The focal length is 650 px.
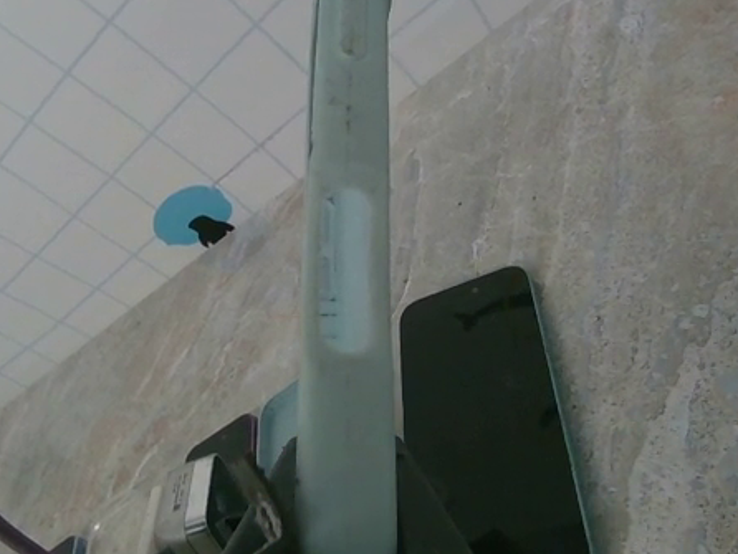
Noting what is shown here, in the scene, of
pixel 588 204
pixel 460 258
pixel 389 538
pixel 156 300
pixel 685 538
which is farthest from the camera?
pixel 156 300

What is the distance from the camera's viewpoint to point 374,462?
0.240 feet

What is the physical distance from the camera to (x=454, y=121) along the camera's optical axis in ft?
1.432

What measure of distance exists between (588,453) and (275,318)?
0.260 m

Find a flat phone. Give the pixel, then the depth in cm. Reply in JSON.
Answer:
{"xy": [492, 434], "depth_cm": 28.3}

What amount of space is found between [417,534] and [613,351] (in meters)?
0.228

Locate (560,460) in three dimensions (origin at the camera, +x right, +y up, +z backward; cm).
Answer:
(7.3, -7.0, -25.6)

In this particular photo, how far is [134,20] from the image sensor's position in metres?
0.463

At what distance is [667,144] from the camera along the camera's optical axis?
30.5 centimetres

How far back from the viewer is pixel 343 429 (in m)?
0.073

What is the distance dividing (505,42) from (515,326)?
23.3 cm

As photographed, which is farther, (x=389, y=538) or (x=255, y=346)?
(x=255, y=346)

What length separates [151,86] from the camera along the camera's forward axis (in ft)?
1.652

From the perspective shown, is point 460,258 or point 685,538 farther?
point 460,258

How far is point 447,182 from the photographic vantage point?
1.334ft

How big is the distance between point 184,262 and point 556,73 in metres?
0.415

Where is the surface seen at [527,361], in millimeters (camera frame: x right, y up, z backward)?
(68, -36, -288)

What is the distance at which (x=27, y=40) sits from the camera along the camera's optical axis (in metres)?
0.469
